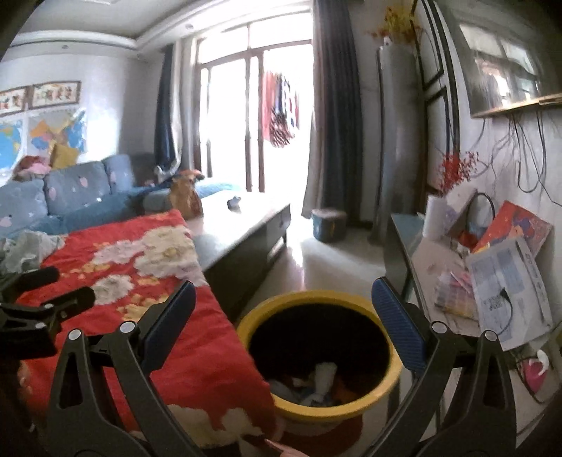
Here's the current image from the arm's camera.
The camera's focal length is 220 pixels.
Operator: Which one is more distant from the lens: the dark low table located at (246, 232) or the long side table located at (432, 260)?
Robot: the dark low table
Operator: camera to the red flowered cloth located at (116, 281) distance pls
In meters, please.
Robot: approximately 0.323 meters
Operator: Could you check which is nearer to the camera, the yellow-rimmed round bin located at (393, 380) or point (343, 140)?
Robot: the yellow-rimmed round bin located at (393, 380)
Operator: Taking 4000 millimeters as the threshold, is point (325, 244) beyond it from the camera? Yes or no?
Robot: no
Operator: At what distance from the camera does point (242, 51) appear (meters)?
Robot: approximately 2.133 meters
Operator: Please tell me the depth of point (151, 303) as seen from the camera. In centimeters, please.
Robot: approximately 28.2 centimeters
